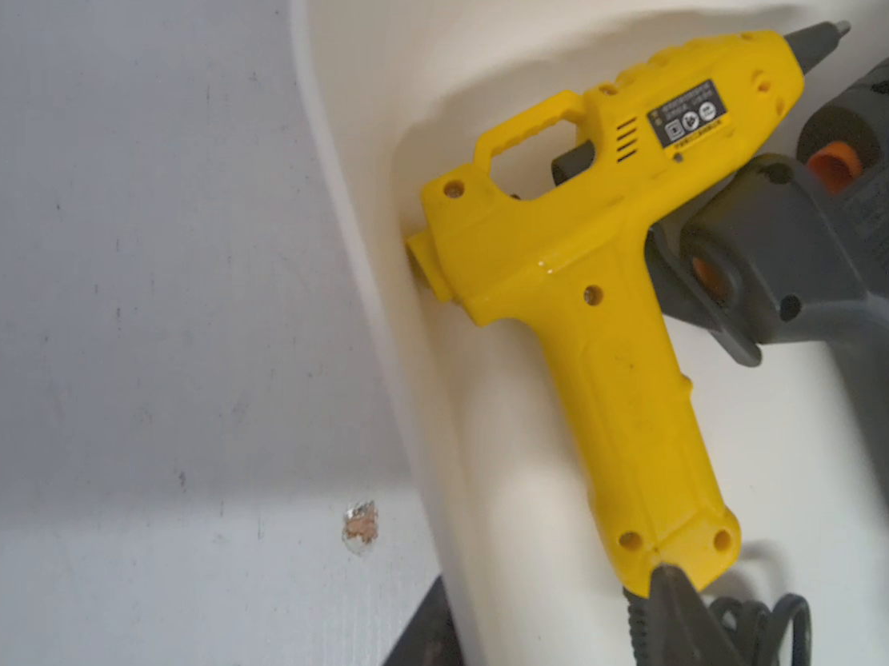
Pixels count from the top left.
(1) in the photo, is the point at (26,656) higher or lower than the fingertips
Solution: lower
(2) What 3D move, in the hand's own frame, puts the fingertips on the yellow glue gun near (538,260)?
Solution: 0.8 cm to the right, 2.8 cm up, 5.2 cm forward
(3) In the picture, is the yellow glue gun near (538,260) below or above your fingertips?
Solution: above
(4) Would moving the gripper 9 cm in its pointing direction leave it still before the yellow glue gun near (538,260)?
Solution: no
